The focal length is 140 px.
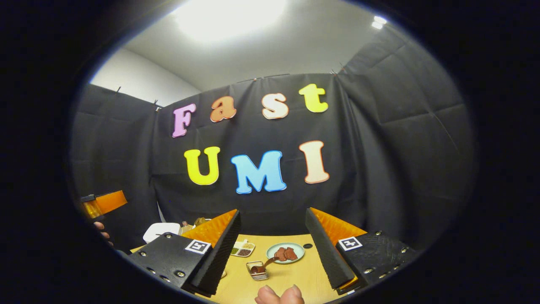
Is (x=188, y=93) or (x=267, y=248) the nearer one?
(x=267, y=248)

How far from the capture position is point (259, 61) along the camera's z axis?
185.3cm

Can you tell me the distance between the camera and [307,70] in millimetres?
2075

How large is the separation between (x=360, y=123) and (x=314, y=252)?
955mm

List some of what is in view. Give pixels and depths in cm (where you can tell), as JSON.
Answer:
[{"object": "divided dish", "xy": [242, 248], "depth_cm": 59.2}, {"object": "small clear chopstick holder", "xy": [257, 270]}, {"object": "round pale-green plate", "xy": [272, 253], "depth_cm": 54.2}]

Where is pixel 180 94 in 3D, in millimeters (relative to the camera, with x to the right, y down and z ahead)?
(-1751, -1312, 1943)

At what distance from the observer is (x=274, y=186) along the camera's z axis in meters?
0.875

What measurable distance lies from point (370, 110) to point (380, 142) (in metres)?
0.252

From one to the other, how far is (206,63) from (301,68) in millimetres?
1753

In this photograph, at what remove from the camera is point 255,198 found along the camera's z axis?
88.0 centimetres

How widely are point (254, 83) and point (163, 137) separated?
1016 mm

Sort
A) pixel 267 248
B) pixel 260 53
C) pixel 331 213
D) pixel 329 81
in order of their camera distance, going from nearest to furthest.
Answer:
pixel 267 248 → pixel 331 213 → pixel 329 81 → pixel 260 53

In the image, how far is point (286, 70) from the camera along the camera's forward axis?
212.4 centimetres

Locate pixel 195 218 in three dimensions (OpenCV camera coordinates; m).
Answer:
(-0.662, 0.631, 0.919)

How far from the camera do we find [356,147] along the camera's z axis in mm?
802

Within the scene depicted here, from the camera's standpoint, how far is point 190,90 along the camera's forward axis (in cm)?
219.6

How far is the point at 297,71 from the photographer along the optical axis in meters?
2.156

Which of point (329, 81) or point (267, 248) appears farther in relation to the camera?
point (329, 81)
